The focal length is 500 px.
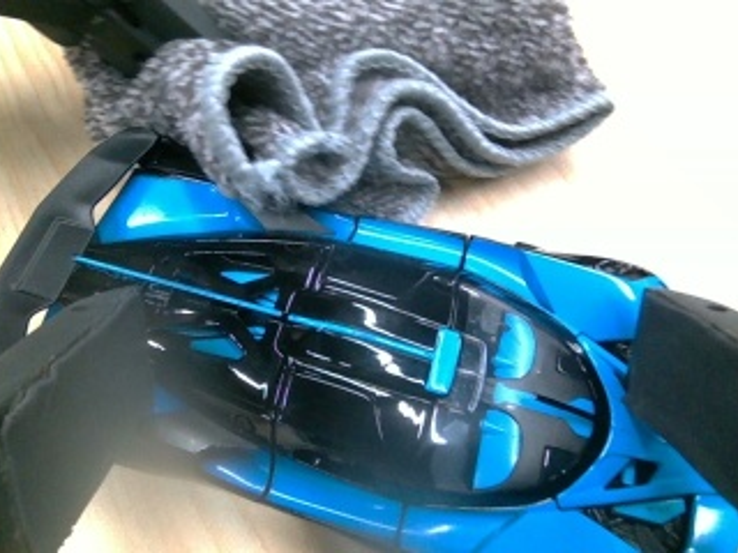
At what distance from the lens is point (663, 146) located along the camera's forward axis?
149mm

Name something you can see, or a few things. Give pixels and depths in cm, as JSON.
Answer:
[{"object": "blue toy car", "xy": [363, 381], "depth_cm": 8.8}]

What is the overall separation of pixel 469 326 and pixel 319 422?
33 mm

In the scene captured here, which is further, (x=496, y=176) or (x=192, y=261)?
(x=496, y=176)

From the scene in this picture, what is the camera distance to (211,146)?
0.09 metres

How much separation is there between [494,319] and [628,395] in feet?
0.09

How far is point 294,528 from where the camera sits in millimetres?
106

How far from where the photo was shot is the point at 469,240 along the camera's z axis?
110mm

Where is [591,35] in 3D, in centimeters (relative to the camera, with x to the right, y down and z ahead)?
(7.4, -8.0, 16.9)

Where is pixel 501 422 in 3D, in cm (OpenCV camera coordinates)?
(2.4, 2.7, 9.3)

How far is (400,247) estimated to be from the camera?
0.11m

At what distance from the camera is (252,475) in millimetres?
89

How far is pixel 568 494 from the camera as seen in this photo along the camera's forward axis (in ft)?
0.29

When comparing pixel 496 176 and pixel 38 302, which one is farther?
pixel 496 176

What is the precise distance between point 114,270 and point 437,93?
8.0 centimetres

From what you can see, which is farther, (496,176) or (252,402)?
(496,176)

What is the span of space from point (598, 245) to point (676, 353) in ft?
0.21

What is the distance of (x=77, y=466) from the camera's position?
6.2 centimetres
